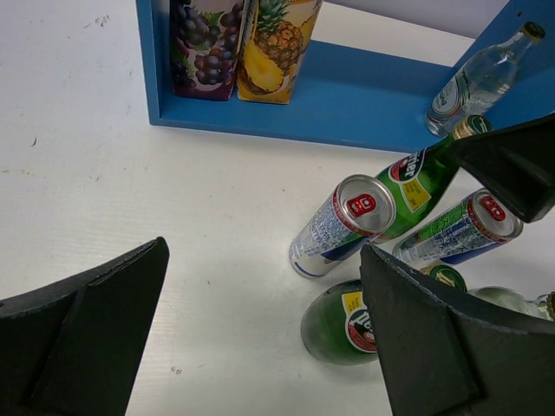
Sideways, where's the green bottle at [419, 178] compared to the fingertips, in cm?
From here, 13.3 cm right.
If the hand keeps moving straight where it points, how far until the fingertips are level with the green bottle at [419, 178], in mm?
About 136 mm along the axis.
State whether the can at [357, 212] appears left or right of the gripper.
Right, judging by the image.
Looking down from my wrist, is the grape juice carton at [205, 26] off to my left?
yes
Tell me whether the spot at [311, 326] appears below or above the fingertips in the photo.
In the photo, the spot at [311, 326] is below the fingertips.
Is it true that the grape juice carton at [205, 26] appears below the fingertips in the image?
No.
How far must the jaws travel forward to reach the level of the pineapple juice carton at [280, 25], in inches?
I'd say 11.2 in.
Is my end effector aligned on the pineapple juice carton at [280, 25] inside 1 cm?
no
